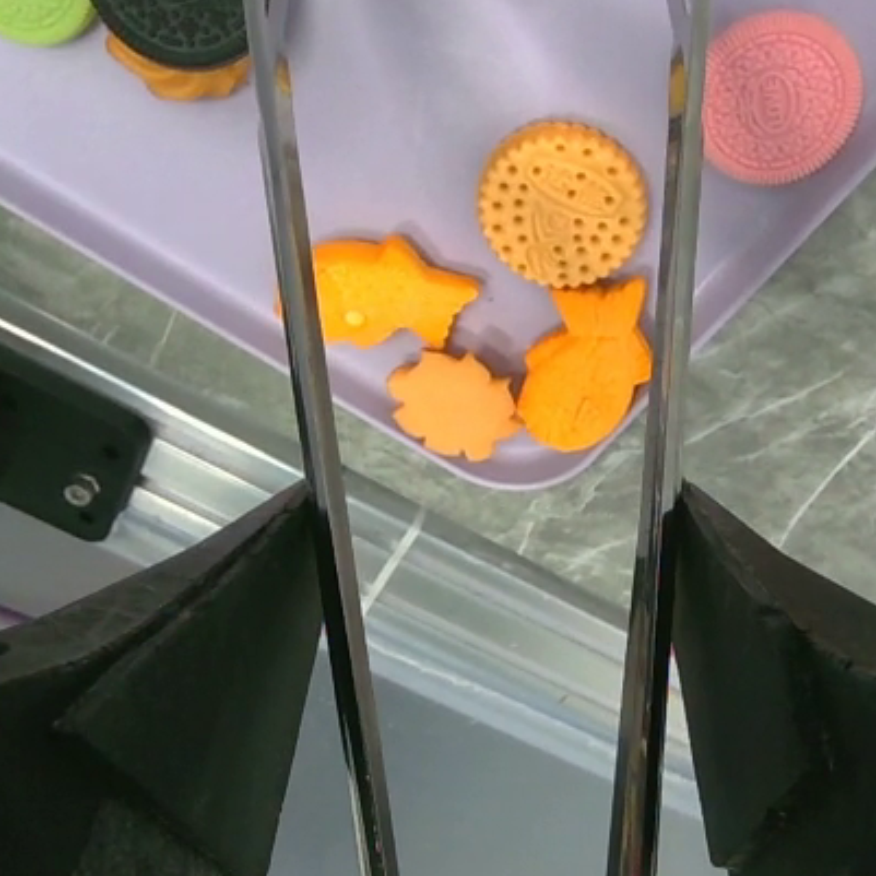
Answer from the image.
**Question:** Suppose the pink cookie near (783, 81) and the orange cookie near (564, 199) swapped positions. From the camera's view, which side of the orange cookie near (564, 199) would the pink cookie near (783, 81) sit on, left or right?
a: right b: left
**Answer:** b

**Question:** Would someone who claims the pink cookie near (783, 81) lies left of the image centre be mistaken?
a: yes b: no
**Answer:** a

